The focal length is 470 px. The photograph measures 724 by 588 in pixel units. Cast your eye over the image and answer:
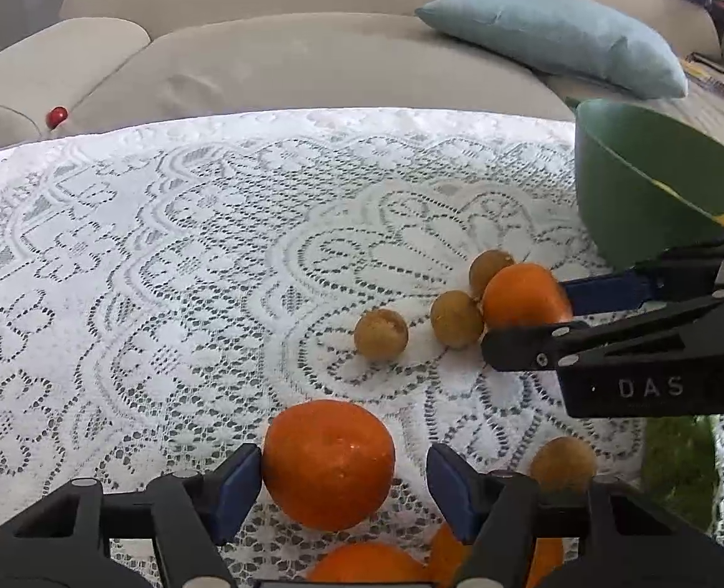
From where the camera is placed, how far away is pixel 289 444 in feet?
0.437

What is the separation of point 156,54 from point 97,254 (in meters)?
0.579

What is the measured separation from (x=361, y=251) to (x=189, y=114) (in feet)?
1.077

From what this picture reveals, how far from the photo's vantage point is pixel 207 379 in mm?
207

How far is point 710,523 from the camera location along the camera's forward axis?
0.118m

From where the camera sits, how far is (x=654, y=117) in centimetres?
32.1

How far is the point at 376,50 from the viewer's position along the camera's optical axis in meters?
0.618

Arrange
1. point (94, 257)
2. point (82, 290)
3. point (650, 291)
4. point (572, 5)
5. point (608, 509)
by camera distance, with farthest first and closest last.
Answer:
point (572, 5) > point (94, 257) > point (82, 290) > point (650, 291) > point (608, 509)

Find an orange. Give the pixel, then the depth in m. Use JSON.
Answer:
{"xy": [328, 465], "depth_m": 0.127}

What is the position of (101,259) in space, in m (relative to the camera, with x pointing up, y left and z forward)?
(0.026, 0.168, 0.270)

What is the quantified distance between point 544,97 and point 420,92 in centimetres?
21.0

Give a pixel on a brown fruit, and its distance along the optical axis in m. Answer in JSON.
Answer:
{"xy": [564, 457], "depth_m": 0.152}

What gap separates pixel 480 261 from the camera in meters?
0.245

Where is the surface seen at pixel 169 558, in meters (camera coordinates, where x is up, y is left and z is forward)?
(-0.043, 0.032, 0.063)

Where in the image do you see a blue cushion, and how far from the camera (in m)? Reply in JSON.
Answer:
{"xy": [555, 40], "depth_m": 0.608}

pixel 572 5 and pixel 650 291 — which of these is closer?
pixel 650 291

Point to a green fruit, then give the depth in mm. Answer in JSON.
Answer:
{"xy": [676, 470], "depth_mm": 142}

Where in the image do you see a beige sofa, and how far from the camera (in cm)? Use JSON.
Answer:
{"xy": [280, 52], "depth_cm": 60.4}

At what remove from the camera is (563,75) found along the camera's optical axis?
66.3 cm

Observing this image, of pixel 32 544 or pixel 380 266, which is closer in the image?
pixel 32 544

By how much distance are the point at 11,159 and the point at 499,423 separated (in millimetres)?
542

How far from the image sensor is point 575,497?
0.088 meters
